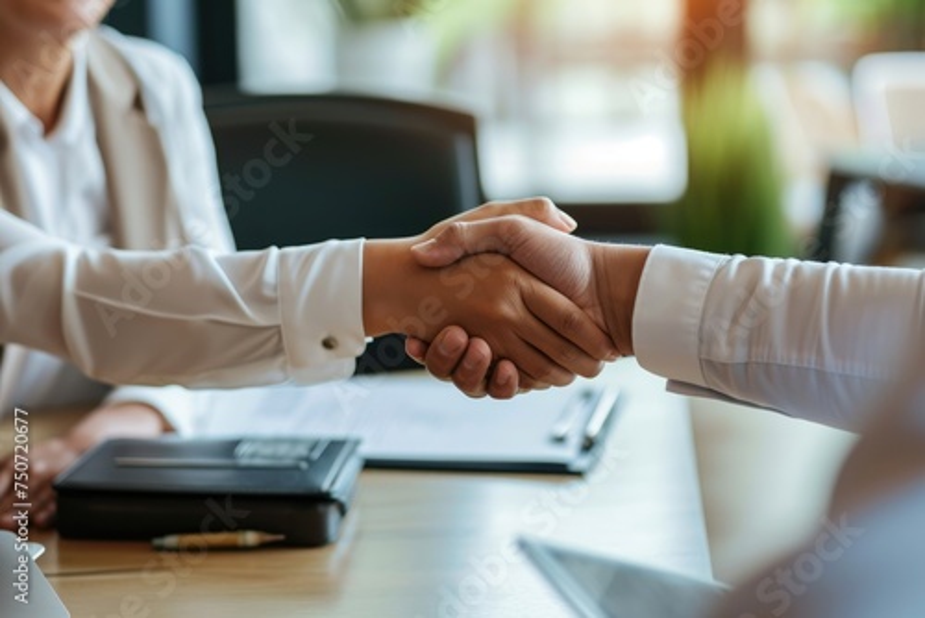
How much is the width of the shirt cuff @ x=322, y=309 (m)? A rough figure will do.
Approx. 0.06m.
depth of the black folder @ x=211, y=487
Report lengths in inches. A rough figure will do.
Approx. 49in.
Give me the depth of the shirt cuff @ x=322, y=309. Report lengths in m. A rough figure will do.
Approx. 1.34m.
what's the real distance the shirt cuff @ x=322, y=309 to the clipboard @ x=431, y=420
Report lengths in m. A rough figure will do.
Approx. 0.15m.
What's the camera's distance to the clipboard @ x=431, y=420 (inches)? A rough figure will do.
Approx. 57in.
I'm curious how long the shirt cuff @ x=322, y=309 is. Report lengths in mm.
Approx. 98mm.
